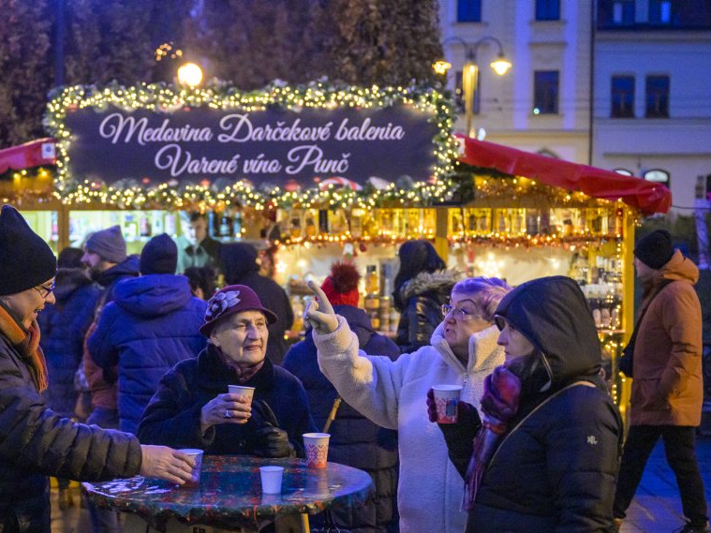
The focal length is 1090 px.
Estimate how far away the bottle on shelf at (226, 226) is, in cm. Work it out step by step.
Edges: (227, 210), (226, 239)
Actual span ≈ 29.1 cm
Span in the image = √((227 - 226)² + (239 - 210)²) = 29 px
Distance from the camera = focal length · actual span / span in the image = 1090 · 29.1 / 29 = 1093.8 cm
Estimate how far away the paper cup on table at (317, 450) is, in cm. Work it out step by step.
Edges: (316, 432), (316, 468)
Actual span ≈ 13.6 cm
Span in the image = 468 - 432 = 36 px
Distance from the camera = focal length · actual span / span in the image = 1090 · 13.6 / 36 = 411.8 cm
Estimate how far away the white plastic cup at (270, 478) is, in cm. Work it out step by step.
Edges: (271, 465), (271, 495)
Actual span ≈ 9.9 cm
Span in the image = 495 - 465 = 30 px
Distance from the camera = focal length · actual span / span in the image = 1090 · 9.9 / 30 = 359.7 cm
